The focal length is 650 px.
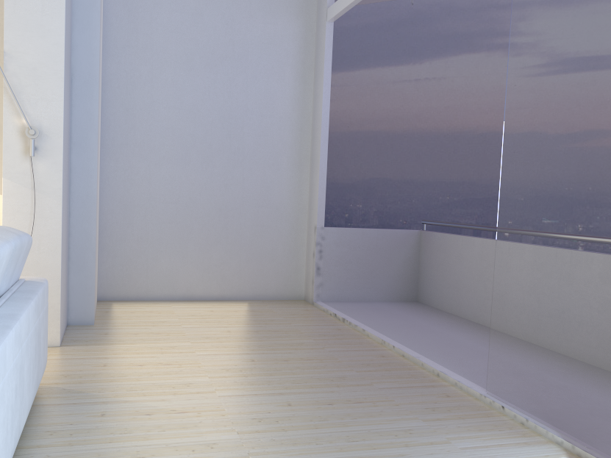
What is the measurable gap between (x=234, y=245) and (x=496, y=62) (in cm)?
467

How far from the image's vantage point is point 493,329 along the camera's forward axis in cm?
343

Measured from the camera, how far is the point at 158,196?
628 centimetres

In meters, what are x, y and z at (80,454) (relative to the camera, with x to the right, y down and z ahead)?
(-0.88, 0.89, 2.56)

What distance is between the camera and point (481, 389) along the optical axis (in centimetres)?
354

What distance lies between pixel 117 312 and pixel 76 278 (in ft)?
2.38

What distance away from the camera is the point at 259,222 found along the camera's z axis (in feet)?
21.6

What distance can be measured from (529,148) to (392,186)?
649 cm

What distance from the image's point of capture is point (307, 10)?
659 cm

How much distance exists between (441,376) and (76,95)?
10.9ft

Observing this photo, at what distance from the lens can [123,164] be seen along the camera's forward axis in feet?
20.3

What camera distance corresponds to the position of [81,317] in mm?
5024

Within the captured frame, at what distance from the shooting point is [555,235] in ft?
9.77

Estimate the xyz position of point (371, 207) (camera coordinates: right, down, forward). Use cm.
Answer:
(100, -32, 987)

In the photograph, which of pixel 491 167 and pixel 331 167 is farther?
pixel 331 167

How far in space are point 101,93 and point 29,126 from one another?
2.07 metres

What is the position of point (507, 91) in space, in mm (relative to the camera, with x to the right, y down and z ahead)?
(1054, -716, 3394)

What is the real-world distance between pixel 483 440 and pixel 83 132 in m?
3.63

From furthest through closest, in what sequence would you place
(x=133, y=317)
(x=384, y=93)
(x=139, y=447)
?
(x=384, y=93), (x=133, y=317), (x=139, y=447)

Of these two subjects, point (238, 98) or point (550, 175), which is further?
point (238, 98)

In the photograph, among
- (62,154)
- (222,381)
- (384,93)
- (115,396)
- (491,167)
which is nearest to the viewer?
(115,396)

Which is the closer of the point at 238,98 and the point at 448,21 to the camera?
the point at 238,98

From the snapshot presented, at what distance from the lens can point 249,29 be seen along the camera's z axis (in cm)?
643
